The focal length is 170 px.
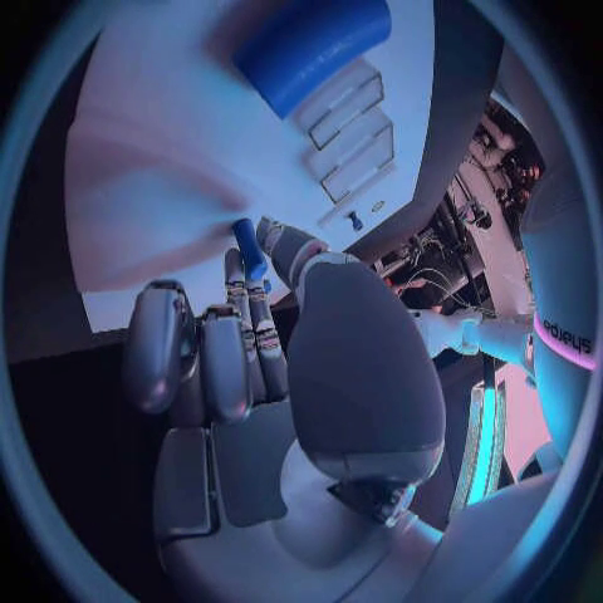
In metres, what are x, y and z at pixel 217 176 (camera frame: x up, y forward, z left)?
(0.066, 0.092, 0.052)

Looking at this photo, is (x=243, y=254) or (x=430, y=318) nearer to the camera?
(x=243, y=254)

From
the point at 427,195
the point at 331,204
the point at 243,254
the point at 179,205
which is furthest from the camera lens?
the point at 427,195

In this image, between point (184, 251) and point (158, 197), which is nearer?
point (158, 197)

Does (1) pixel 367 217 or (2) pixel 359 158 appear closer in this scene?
(2) pixel 359 158

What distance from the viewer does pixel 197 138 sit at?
0.066 metres

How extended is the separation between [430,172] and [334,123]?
252mm

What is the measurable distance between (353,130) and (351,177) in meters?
0.040

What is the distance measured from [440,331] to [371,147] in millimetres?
460

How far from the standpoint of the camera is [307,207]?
16.9 cm

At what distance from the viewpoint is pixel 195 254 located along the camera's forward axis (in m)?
0.140

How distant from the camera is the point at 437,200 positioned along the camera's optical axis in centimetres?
34.4

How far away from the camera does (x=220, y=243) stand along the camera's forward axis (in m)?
0.148

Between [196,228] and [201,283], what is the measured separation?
0.270ft

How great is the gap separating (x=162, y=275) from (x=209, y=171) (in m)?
0.098

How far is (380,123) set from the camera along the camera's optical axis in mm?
84

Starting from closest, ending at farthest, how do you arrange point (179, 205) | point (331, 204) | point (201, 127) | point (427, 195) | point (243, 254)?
1. point (201, 127)
2. point (179, 205)
3. point (243, 254)
4. point (331, 204)
5. point (427, 195)

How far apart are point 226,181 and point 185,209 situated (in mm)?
34

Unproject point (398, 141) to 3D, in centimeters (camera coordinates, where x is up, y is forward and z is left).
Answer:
(13.1, 12.4, -10.4)

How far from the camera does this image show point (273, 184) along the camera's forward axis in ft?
0.399

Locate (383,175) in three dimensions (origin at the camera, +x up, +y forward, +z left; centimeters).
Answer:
(12.0, 16.3, -10.2)

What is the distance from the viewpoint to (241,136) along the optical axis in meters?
0.078

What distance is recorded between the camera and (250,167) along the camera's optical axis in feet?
0.328
